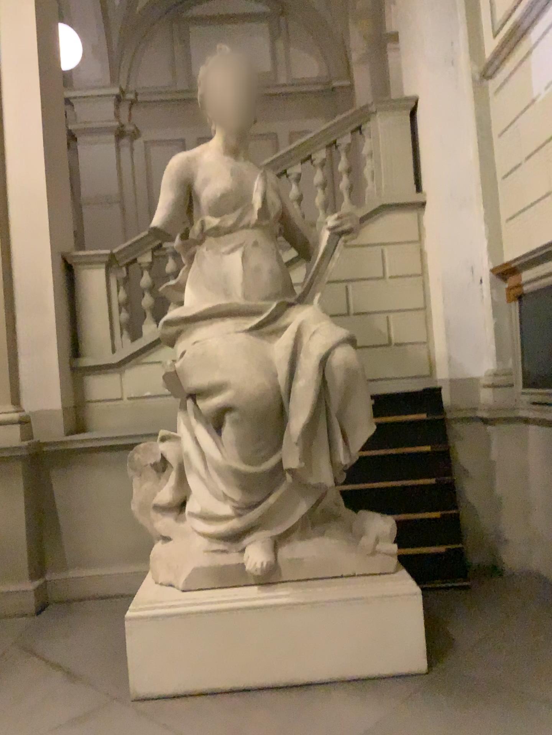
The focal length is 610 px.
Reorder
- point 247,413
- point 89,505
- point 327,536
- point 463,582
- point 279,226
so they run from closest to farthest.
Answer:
1. point 247,413
2. point 327,536
3. point 279,226
4. point 463,582
5. point 89,505

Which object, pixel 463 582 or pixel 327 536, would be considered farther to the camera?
pixel 463 582

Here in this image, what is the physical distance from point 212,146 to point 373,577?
2745 millimetres

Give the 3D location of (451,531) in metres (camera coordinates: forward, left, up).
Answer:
(4.75, -1.37, -1.33)

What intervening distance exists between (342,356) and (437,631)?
190cm

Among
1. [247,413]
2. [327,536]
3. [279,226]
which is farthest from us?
[279,226]

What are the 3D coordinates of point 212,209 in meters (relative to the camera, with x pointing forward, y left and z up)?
(3.68, 0.37, 0.90)

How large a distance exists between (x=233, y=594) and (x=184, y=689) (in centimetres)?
54

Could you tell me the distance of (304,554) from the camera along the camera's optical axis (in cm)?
344

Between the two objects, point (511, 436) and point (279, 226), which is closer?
point (279, 226)

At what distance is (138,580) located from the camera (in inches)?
191

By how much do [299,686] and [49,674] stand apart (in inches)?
58.6

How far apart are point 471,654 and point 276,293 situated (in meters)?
2.35

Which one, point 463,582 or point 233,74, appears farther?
point 463,582

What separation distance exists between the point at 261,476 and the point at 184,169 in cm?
190

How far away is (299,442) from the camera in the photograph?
3.16 m

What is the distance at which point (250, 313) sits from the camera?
11.5 ft

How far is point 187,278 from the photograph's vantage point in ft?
12.1

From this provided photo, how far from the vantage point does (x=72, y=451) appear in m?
4.91

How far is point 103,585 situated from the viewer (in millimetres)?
4812

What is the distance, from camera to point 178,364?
3396mm

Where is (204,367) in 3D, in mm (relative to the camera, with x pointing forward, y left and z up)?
(3295, 380, -43)

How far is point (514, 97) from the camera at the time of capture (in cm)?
445
